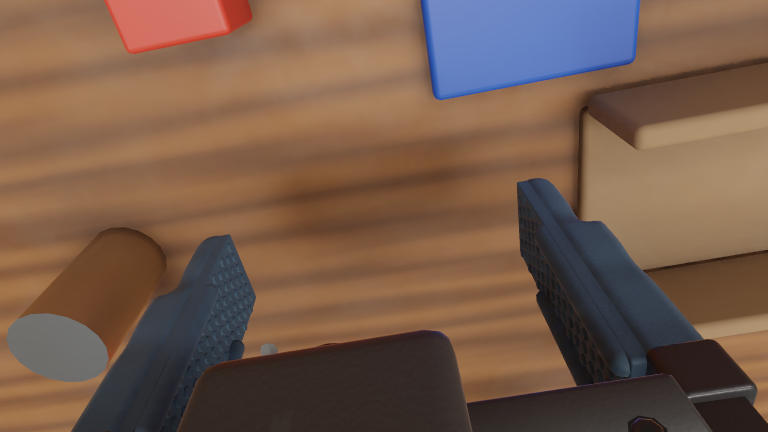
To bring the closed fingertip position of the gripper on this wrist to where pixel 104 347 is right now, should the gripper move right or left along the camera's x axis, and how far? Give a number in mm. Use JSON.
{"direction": "left", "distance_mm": 104}

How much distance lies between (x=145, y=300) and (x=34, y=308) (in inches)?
1.73

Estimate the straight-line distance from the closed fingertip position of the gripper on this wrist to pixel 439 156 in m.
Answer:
0.066

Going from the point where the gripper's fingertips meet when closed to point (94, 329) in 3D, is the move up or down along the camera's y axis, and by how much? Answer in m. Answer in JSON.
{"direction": "down", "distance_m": 0.033}

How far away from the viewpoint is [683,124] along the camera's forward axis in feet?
0.492

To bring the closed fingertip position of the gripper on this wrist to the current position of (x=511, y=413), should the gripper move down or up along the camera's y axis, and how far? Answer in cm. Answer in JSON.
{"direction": "down", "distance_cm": 2.0}

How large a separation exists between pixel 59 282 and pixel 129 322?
0.030m

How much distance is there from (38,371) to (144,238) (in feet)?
0.218

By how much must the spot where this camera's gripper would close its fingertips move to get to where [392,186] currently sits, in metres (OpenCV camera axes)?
(0.006, -0.023, 0.055)

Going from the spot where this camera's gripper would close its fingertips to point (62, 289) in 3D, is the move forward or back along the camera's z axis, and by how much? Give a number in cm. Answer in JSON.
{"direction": "forward", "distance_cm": 2.1}

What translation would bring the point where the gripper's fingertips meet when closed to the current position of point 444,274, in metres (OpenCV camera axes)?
(0.033, 0.021, 0.081)

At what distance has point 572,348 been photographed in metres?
0.115

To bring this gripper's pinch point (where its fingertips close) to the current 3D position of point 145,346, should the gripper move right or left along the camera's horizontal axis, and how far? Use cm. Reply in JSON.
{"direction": "left", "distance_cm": 5.5}

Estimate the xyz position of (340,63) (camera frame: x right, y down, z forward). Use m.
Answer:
(-0.017, -0.061, 0.185)

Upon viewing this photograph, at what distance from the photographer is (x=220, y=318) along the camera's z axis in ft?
0.443

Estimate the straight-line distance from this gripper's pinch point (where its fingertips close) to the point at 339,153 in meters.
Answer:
0.061

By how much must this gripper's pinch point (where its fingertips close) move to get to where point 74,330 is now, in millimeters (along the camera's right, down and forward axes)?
(-112, 33, 14)

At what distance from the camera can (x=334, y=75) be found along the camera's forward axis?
187mm

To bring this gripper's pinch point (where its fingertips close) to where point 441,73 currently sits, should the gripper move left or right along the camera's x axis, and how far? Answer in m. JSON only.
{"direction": "right", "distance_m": 0.024}

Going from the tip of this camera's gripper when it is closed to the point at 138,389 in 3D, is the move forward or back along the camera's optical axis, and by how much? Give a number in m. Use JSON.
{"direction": "back", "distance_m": 0.058}
